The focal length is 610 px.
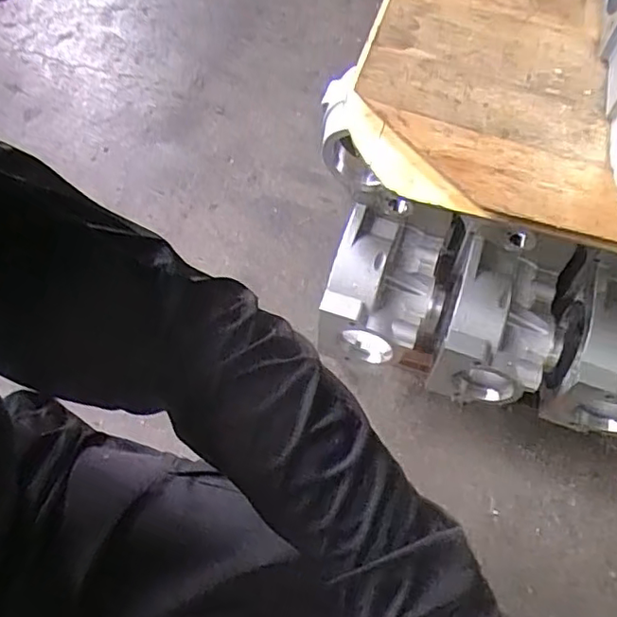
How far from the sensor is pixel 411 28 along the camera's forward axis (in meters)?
0.772

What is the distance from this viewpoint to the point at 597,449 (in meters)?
0.971

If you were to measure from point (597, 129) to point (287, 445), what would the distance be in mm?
529

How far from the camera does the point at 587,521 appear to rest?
0.924m

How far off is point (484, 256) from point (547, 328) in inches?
5.01

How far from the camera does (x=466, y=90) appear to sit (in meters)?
0.691

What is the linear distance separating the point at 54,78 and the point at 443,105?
110.8 centimetres

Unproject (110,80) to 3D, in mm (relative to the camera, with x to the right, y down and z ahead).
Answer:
(-471, -540, 1439)

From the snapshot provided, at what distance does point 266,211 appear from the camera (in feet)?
4.101

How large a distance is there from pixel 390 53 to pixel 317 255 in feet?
1.713

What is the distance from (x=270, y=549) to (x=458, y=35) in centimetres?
63.0

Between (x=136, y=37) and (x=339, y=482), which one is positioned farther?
(x=136, y=37)

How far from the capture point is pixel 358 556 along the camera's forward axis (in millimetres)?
283

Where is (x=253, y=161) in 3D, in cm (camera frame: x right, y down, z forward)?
(-12.0, -31.9, 131.2)

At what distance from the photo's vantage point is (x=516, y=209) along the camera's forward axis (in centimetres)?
59.5

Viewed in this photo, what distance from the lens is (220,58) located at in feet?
4.968

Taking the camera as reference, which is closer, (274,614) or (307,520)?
(307,520)

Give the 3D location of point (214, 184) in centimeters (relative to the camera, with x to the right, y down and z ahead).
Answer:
(-20.0, -26.4, 128.7)

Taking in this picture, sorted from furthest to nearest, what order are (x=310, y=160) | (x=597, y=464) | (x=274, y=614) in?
(x=310, y=160)
(x=597, y=464)
(x=274, y=614)

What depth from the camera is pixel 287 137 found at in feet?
4.496

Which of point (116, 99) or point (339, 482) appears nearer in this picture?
point (339, 482)

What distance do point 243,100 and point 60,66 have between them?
0.452 meters

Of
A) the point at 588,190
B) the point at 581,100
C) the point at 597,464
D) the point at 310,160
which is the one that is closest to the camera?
the point at 588,190
